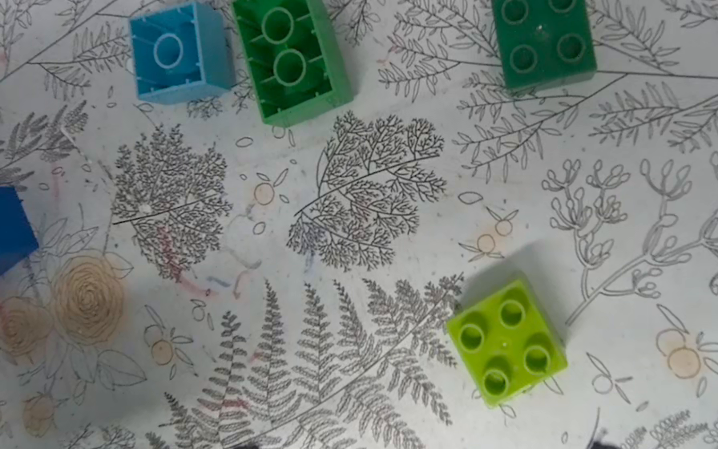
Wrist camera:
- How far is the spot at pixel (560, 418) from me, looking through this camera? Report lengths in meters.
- 0.201 m.
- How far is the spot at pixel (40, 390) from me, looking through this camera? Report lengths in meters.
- 0.280 m.
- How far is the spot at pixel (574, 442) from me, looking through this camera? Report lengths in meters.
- 0.200 m.
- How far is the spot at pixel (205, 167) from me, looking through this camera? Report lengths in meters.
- 0.244 m.
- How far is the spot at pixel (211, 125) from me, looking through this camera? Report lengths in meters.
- 0.242 m.
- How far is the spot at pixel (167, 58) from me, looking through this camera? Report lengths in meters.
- 0.226 m.
